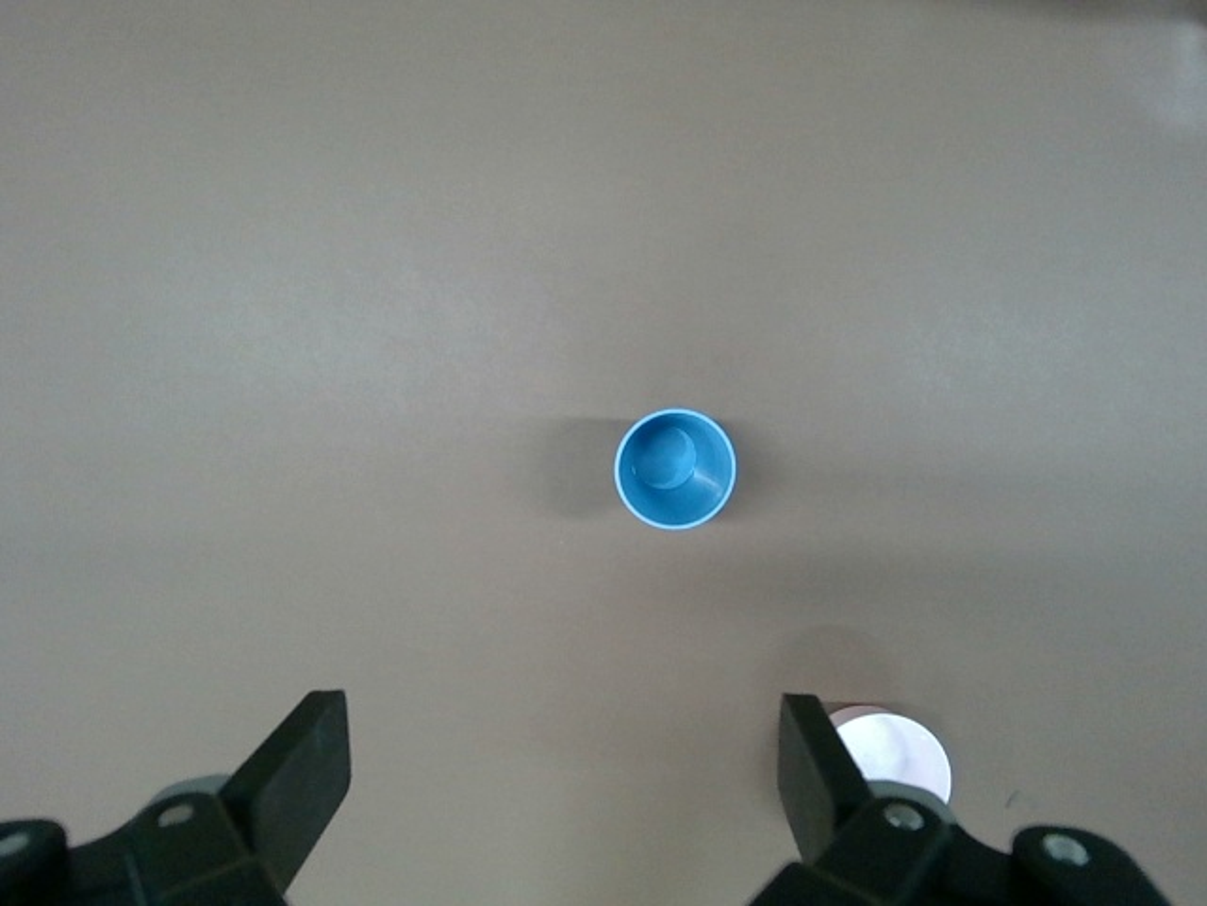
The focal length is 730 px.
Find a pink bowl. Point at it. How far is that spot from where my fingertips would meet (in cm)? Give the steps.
Where the fingertips would meet: at (563, 737), depth ≈ 16.4 cm
Pink bowl: at (902, 755), depth ≈ 61.3 cm
Forward = object depth − fingertip depth = 61.3 − 16.4 = 44.9 cm
Right of the fingertips ≈ 25.8 cm
Down from the fingertips ≈ 18.6 cm
Total distance = √(forward² + right² + down²) = √(44.9² + 25.8² + 18.6²) = 55.0 cm
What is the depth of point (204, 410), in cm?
59.8
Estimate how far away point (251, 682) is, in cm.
61.6
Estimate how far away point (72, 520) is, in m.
0.60
